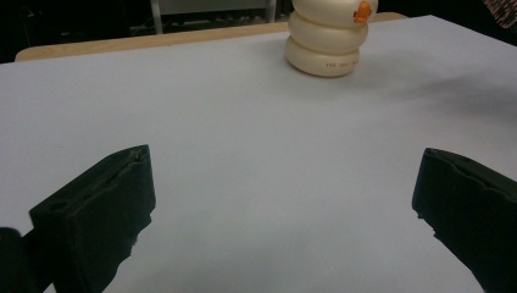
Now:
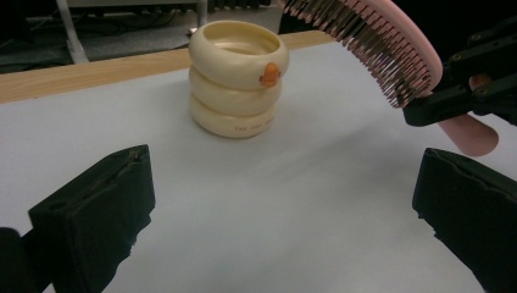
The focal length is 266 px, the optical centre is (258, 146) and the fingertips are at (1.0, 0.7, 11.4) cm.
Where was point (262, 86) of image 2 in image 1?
[354, 23]
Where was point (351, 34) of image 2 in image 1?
out of view
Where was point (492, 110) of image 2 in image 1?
out of view
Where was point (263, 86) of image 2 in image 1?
[356, 23]
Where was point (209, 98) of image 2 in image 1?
[305, 38]
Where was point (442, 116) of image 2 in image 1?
out of view
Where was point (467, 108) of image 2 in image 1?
out of view
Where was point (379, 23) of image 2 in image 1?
out of view
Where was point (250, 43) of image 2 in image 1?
out of view
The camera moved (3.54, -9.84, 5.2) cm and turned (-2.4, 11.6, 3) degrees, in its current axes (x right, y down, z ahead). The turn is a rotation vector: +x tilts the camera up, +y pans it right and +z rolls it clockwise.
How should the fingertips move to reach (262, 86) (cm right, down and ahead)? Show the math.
Match in image 1: (354, 23)
Lens distortion: small
With the camera's turn undone = (354, 23) rotated by (2.4, -11.6, -3) degrees = (291, 12)
Disparity in y = 12 - 86 = -74 px
Pixels from centre = 12 - 146 = -134 px
Depth = (focal length * move down - pixels from centre * move ahead) / disparity = (266 * (-9.84) - (-134) * 5.2) / (-74) = (-2617.44 - (-696.8)) / (-74) = -1920.64 / (-74) = 26.0 cm
Right of the camera = (x - centre x) * depth / focal length = (262 - 258) * 26.0 / 266 = 0.4 cm
Down from the camera = (y - centre y) * depth / focal length = (86 - 146) * 26.0 / 266 = -5.9 cm
Offset = (right, down, depth) - fingertips = (0.4, -5.9, 26.0) - (1.0, 0.7, 11.4) = (-0.6, -6.6, 14.6) cm
Between the fingers? no
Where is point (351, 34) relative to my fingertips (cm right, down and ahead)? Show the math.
Match in image 1: out of view, so can't triangulate
Depth by eye ≈ 15.3 cm
Right of the camera = (x - centre x) * depth / focal length = (351 - 258) * 15.3 / 266 = 5.3 cm
Down from the camera = (y - centre y) * depth / focal length = (34 - 146) * 15.3 / 266 = -6.4 cm
Offset = (right, down, depth) - fingertips = (5.3, -6.4, 15.3) - (1.0, 0.7, 11.4) = (4.3, -7.1, 3.9) cm
Between the fingers? no
